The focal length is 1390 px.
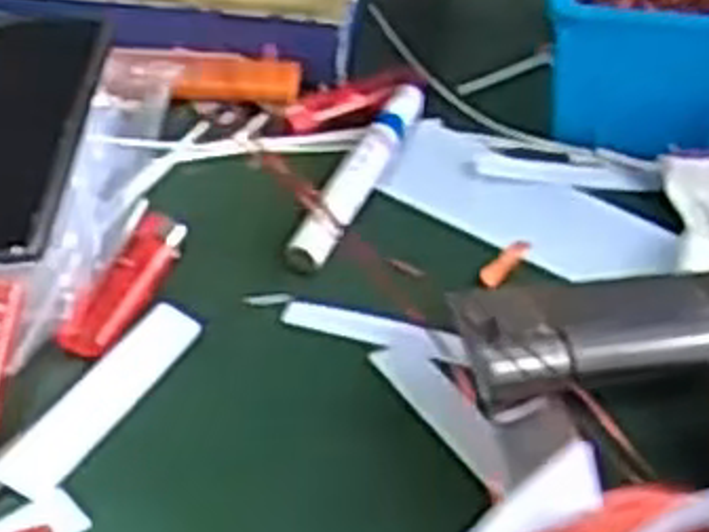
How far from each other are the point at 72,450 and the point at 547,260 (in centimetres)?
22.7

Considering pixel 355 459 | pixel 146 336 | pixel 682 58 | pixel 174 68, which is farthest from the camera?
pixel 174 68

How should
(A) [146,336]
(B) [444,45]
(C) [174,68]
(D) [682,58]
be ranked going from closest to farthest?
(A) [146,336] < (D) [682,58] < (C) [174,68] < (B) [444,45]

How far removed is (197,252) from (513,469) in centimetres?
20.6

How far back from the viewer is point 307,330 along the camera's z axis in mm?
598

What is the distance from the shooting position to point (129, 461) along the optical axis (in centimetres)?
53.3

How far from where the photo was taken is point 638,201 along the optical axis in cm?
66.0

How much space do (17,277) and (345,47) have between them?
0.764 feet

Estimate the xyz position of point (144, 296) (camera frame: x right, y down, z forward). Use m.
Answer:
(-0.089, 0.013, 0.601)

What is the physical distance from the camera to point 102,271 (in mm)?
608

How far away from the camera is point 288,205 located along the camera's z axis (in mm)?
657

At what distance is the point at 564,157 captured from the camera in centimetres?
69.9

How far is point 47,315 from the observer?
0.57 meters

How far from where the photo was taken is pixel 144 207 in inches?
25.85

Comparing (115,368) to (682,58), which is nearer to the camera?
(115,368)

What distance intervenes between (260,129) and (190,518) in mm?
256

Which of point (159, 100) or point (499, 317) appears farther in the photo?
point (159, 100)

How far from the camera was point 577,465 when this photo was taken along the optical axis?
272 mm

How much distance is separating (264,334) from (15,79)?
208 millimetres

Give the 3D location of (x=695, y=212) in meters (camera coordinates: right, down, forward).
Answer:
(0.161, -0.026, 0.646)

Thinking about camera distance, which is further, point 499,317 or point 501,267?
point 501,267

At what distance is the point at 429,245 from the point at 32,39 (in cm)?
22.8

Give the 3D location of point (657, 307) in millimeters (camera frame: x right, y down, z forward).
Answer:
(124, 17, 559)
